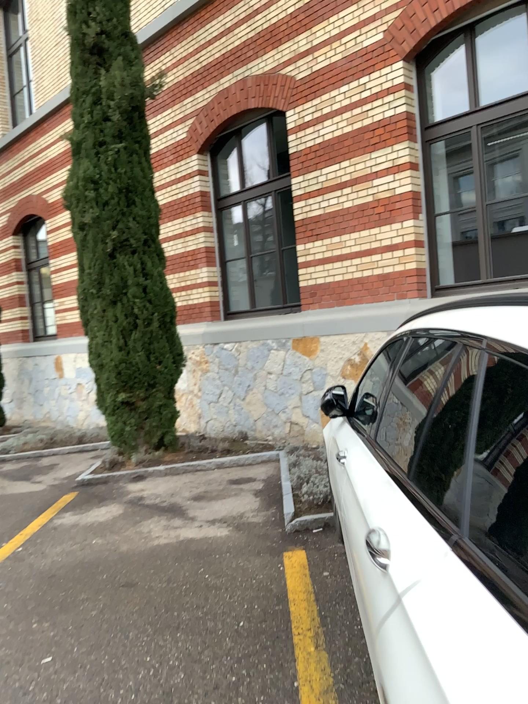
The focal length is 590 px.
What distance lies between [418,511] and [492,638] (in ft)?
1.67

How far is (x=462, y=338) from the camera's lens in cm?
137

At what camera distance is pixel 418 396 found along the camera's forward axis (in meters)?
1.69

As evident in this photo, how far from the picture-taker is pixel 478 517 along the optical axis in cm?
104

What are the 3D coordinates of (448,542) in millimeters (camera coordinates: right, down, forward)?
(352, 375, 1113)

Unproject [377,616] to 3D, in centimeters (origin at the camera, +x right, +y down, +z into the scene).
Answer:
(28, 67, 144)

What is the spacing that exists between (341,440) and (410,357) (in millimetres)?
739

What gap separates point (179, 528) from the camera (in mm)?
4637

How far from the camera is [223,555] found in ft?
13.0

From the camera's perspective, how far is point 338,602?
10.3 ft

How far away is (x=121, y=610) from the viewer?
329cm

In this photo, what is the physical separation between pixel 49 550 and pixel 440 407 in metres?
3.95

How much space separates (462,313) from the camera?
159 cm

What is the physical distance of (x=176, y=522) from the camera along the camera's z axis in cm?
478

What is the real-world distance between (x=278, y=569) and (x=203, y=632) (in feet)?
2.61

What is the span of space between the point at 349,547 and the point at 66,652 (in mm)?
1826

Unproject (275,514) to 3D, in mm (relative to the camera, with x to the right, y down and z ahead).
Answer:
(99, 1382, 4770)
